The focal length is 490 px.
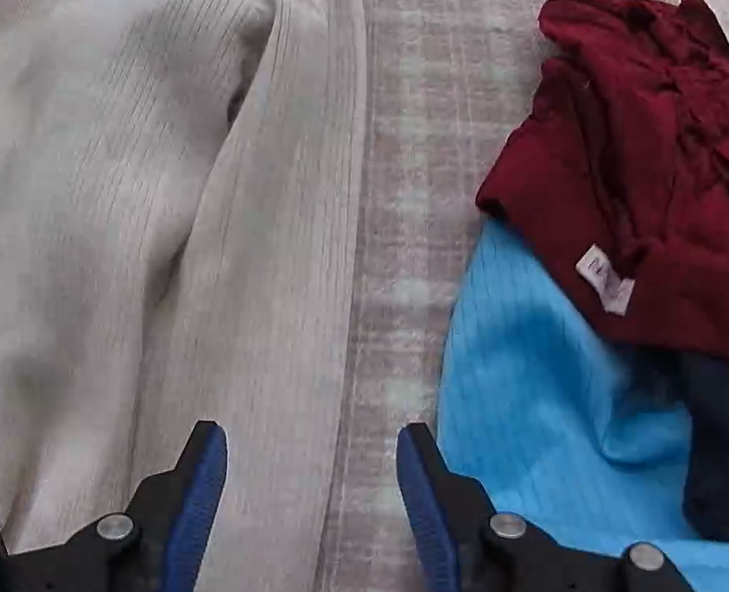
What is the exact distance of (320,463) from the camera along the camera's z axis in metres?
0.14

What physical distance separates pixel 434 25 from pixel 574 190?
122 millimetres

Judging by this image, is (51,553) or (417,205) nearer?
(51,553)

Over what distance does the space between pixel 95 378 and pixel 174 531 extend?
0.10m

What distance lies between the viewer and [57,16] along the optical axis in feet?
0.74

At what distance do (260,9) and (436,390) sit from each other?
0.20 meters

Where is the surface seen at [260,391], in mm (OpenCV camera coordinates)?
(-33, 31, 152)

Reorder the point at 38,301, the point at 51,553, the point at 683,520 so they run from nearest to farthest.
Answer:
the point at 51,553 < the point at 683,520 < the point at 38,301

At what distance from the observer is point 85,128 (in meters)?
0.19

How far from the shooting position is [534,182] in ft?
0.57

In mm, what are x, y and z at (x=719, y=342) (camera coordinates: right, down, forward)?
(119, 14, 130)

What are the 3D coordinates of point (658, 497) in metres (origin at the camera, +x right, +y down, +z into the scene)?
(0.097, 0.063, 0.127)

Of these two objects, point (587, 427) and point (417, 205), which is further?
point (417, 205)

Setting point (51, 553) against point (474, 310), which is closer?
point (51, 553)

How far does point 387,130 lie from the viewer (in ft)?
0.66

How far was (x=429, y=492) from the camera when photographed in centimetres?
8.9

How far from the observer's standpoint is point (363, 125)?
185 millimetres

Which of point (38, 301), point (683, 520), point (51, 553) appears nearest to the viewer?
point (51, 553)

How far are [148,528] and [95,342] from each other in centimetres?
10.7

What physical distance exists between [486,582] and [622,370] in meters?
0.11

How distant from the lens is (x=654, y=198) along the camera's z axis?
16.5 cm

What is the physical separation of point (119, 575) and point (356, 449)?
0.321 feet

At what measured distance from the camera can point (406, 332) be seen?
0.551 feet
